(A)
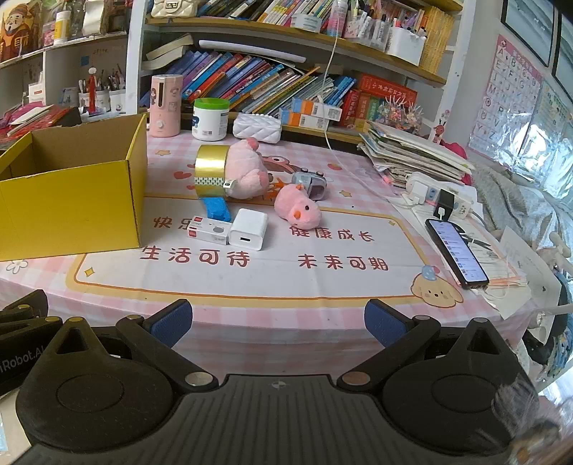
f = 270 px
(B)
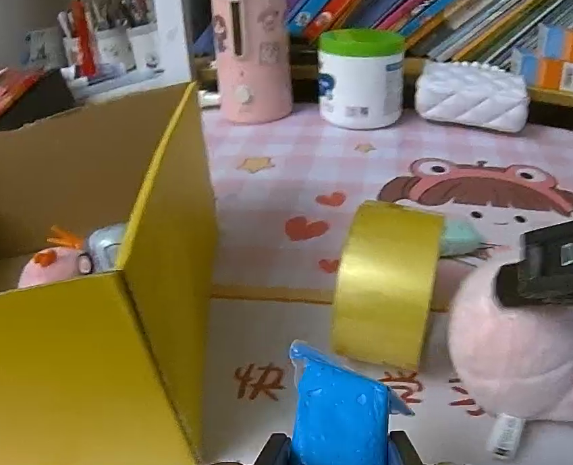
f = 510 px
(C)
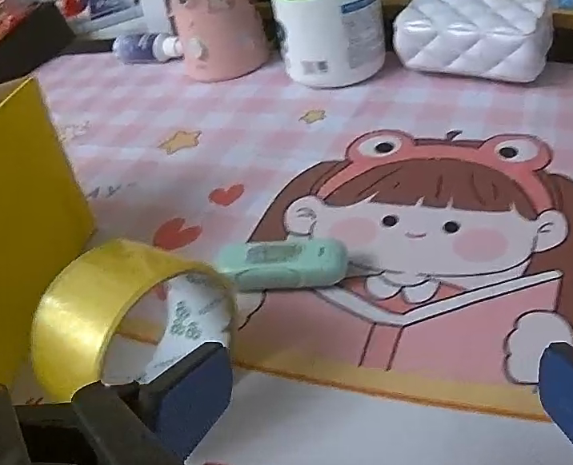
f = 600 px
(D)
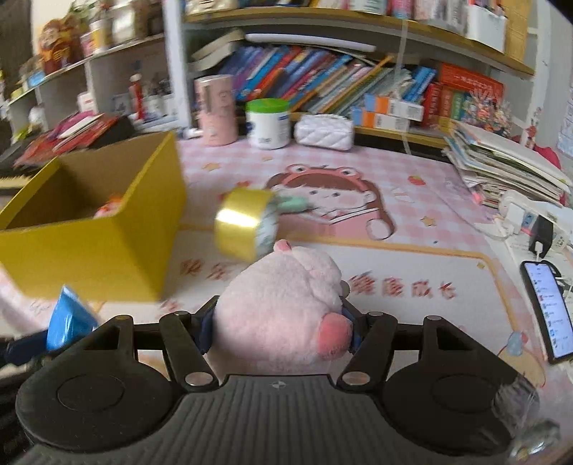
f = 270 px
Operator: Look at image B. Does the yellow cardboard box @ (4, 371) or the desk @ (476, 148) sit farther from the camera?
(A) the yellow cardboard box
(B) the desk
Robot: B
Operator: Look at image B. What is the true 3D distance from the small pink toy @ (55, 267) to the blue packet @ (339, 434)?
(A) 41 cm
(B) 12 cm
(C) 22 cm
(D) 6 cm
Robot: C
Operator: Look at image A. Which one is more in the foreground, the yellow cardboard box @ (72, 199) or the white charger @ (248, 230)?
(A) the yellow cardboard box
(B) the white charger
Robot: A
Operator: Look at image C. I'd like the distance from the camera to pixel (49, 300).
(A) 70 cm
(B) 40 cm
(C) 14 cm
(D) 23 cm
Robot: D
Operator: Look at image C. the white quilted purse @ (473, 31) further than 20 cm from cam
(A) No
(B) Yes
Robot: B
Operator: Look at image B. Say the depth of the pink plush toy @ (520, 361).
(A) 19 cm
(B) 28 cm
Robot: A
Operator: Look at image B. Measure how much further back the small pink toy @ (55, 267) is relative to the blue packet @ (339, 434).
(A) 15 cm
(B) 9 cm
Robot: A
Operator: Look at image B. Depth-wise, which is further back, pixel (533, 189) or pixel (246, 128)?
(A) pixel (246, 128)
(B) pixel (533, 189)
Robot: A
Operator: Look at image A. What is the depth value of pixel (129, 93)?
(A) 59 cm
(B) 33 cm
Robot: A
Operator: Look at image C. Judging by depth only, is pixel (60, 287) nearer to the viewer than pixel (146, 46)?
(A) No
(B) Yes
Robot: B
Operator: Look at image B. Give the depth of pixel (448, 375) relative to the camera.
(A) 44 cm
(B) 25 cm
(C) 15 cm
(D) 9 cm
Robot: B
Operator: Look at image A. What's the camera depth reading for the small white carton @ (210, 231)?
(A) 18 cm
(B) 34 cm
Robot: B
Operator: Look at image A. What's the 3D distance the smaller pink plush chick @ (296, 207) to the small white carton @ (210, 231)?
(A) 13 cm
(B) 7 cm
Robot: A
